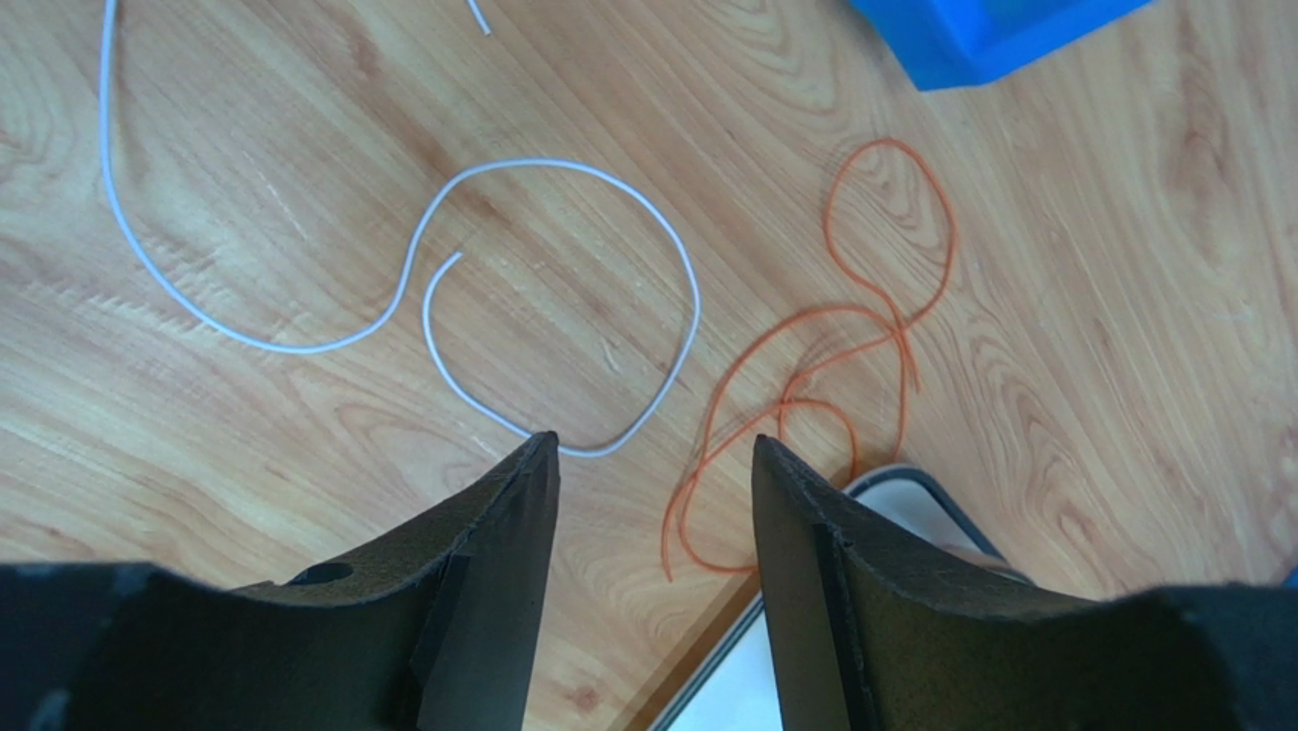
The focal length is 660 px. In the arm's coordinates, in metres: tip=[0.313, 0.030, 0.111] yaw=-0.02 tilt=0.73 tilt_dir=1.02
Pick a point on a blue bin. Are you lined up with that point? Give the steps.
Blue bin: at (962, 41)
Spot straight below the gripper: (534, 349)
Error right in the image ≈ 0.135 m
Error up in the image ≈ 0.108 m
Image right, in the arm's axes = (cos(yaw), sin(yaw)) = (cos(-0.02), sin(-0.02)) = (1.000, -0.020)
Image up, in the arm's axes = (-sin(yaw), cos(yaw)) = (0.020, 1.000)
Move = error right · image right + error up · image up = 0.135 · (1.000, -0.020) + 0.108 · (0.020, 1.000) = (0.137, 0.105) m
New position = tip + move = (0.313, 0.030) + (0.137, 0.105) = (0.450, 0.135) m
Length of the move = √(0.137² + 0.105²) = 0.173 m
Lined up (within 0.02 m)? 0.173 ≥ 0.02, so no
